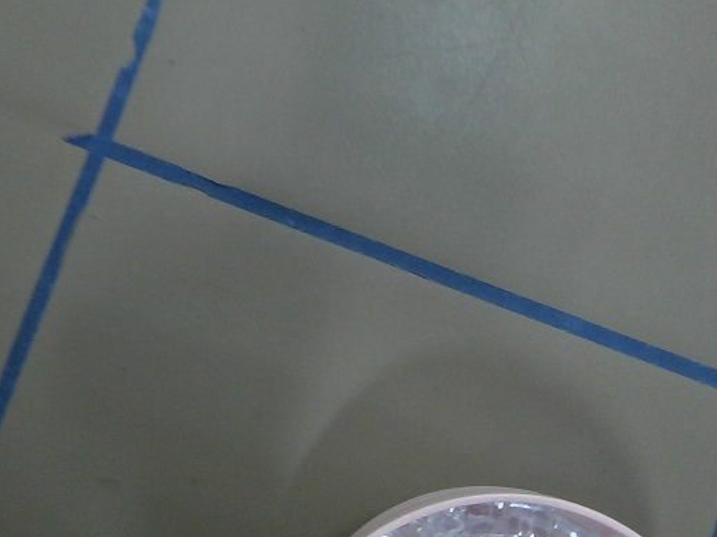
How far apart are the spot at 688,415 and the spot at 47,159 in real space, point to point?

389 mm or so.

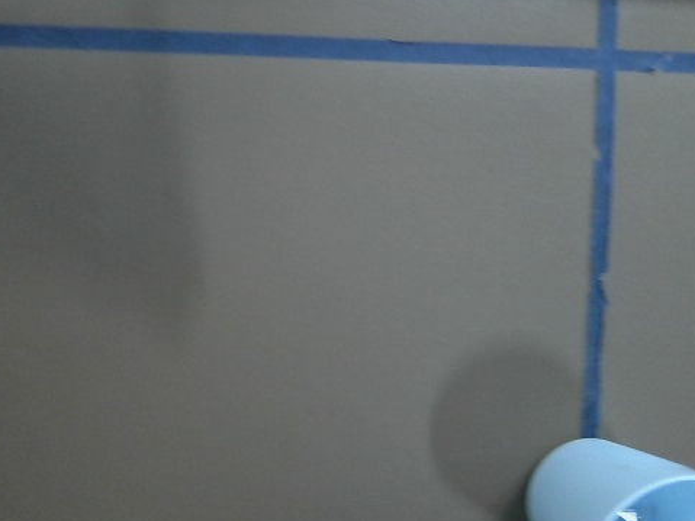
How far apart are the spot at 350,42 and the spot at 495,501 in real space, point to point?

221 mm or so.

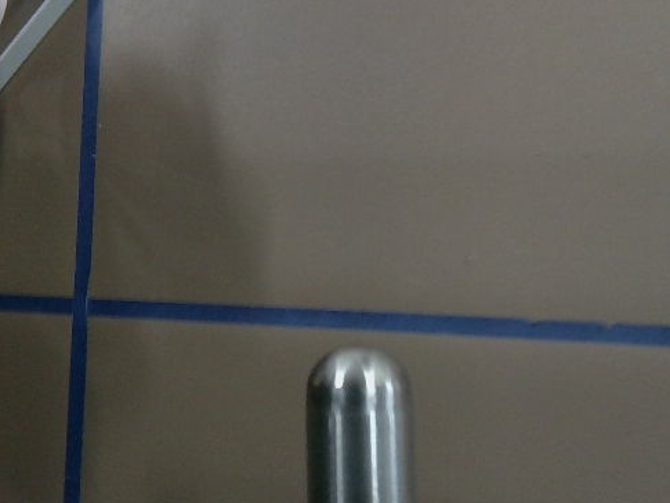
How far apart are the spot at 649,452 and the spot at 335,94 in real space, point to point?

223 mm or so.

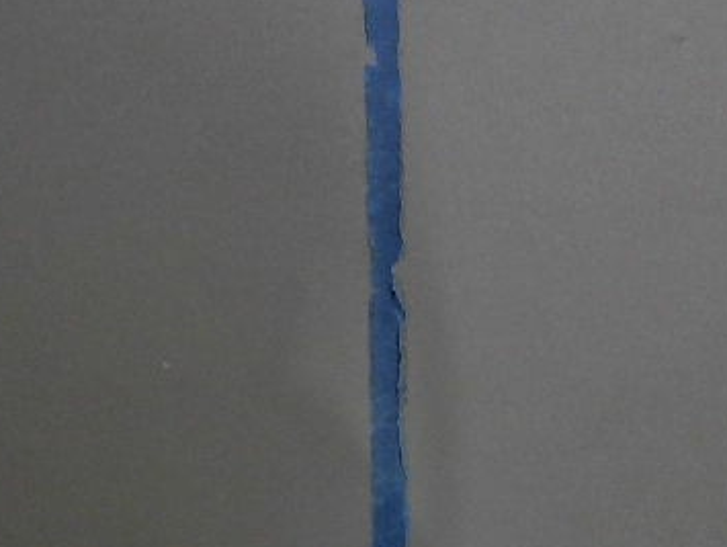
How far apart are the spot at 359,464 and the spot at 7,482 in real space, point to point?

94 mm or so.

